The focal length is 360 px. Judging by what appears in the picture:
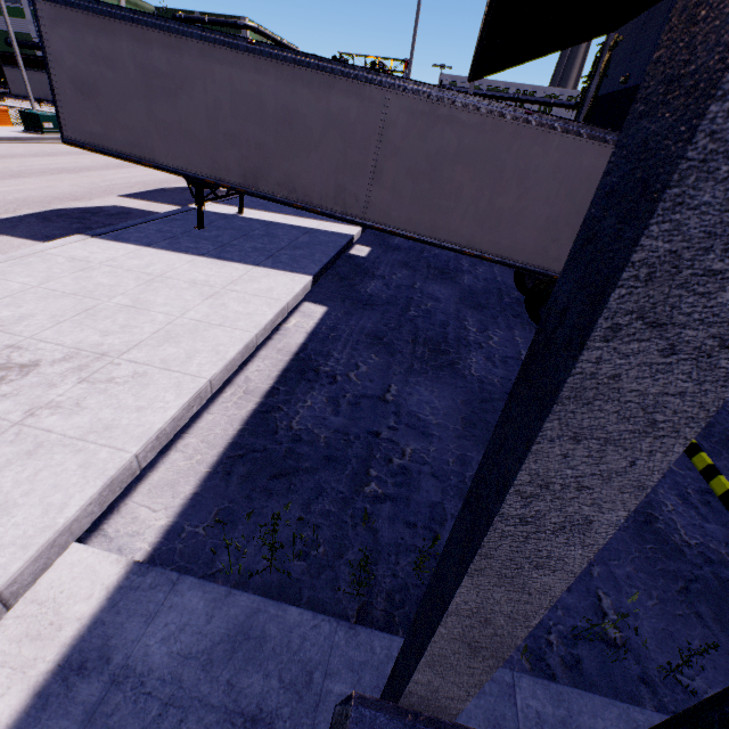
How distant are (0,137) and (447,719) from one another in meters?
29.3

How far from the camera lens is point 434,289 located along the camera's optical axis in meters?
9.82

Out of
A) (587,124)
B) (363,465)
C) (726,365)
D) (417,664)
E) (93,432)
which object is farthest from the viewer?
(587,124)

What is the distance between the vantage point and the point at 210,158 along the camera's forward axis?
27.7 ft

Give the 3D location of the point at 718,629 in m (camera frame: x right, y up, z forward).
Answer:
(3.45, -2.59, 3.56)

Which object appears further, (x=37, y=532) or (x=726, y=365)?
(x=37, y=532)

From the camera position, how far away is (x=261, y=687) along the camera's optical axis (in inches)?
90.4

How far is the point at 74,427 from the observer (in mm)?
3545

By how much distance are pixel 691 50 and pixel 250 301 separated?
6.36 m

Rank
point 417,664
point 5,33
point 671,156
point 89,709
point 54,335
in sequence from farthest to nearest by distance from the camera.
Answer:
point 5,33
point 54,335
point 89,709
point 417,664
point 671,156

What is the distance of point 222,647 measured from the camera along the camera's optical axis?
2441 mm

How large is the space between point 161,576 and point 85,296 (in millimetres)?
4941

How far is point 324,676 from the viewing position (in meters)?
2.38

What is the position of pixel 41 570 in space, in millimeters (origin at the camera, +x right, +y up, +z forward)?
(-2348, -1495, 2650)

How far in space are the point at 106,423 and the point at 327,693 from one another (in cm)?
308

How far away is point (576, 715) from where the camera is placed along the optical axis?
237cm

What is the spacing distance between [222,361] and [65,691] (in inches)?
128

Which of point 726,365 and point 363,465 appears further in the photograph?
point 363,465

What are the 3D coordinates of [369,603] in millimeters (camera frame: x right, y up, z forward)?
(45, -2075, 3170)

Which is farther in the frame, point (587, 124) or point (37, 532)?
point (587, 124)

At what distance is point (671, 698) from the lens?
3.00 metres

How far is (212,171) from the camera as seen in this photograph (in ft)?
28.1

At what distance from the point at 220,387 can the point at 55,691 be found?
3.33m
